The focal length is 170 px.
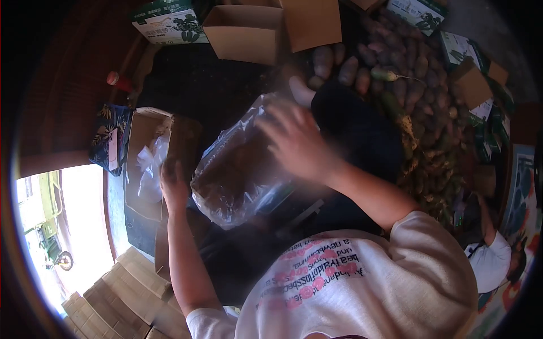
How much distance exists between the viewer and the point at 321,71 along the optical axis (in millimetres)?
628

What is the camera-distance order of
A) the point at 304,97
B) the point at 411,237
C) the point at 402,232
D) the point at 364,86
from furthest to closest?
the point at 364,86
the point at 304,97
the point at 402,232
the point at 411,237

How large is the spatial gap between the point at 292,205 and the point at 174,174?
51.5 centimetres

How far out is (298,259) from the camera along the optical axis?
0.298 m

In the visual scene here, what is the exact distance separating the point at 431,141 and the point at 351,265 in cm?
85.2

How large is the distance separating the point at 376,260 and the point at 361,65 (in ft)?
2.644

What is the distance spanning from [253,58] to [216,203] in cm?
58.2

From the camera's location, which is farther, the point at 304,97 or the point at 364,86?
the point at 364,86

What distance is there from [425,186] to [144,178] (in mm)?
1277

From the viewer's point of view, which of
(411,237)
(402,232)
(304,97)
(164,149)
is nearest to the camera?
(411,237)

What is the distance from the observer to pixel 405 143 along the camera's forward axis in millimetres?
640

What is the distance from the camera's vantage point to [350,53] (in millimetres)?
650

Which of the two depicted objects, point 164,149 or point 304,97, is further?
point 304,97

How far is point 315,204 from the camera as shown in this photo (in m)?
0.735

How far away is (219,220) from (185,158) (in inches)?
10.09

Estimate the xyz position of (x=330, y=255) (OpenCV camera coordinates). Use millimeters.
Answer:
(74, 139, 246)

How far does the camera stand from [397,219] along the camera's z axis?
25.2 centimetres

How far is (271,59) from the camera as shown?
1.942 feet

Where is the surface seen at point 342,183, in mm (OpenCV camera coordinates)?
(91, 23, 263)

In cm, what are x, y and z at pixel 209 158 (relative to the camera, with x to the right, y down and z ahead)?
(-16.6, -2.3, 36.1)

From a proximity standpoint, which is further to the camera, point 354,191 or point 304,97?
point 304,97

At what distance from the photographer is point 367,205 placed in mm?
279

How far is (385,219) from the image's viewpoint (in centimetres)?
26.7
